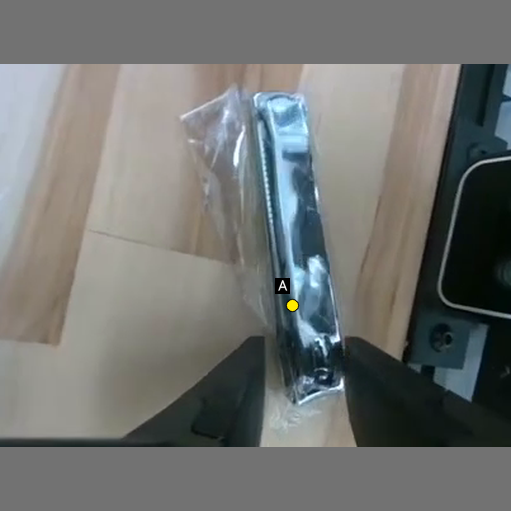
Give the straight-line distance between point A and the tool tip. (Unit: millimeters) Around 25 millimeters to point A.
